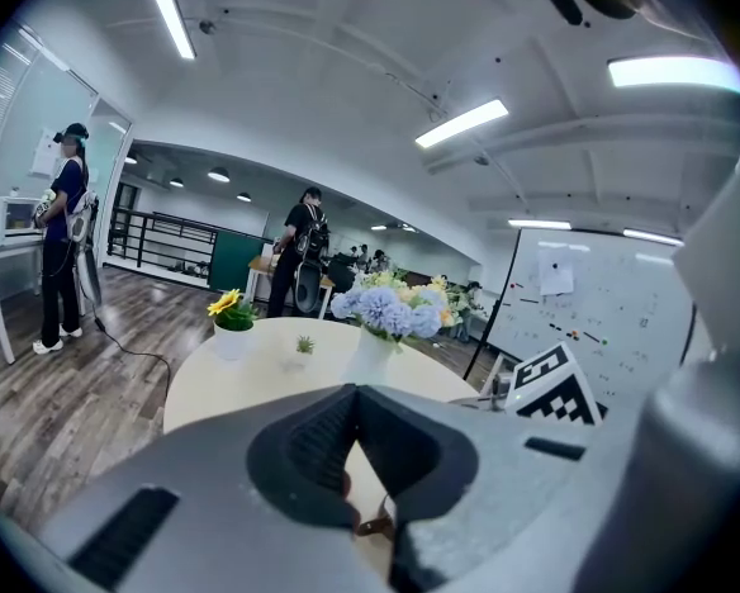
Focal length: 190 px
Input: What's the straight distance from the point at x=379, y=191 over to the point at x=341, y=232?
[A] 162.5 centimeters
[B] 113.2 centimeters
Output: A
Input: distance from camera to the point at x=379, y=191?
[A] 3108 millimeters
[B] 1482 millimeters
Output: A
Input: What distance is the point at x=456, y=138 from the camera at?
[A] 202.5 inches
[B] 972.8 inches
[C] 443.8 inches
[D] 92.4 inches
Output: D
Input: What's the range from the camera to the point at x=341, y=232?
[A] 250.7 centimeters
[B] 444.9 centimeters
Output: B
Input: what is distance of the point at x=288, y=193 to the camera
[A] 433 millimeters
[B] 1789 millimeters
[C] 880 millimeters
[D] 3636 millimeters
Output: D
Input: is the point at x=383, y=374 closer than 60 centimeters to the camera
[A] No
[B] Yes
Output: B
